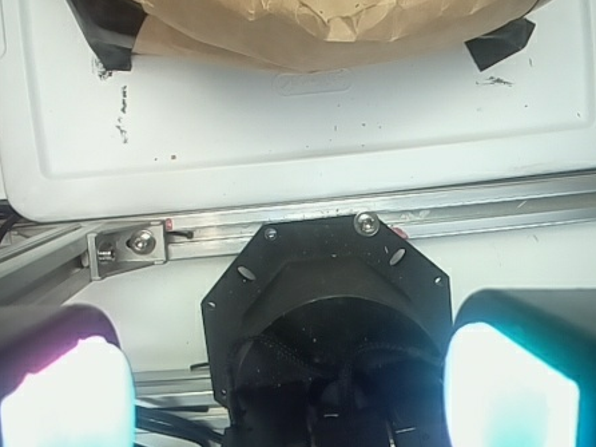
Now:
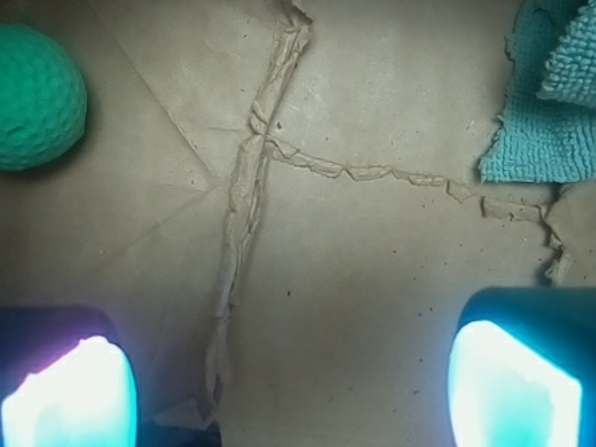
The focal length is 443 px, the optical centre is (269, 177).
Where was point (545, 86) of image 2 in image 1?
out of view
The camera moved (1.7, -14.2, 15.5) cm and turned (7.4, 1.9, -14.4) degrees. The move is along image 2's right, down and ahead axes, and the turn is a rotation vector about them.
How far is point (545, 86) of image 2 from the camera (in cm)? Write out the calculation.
Same point in image 1: out of view, so can't triangulate
Depth ≈ 12.5 cm
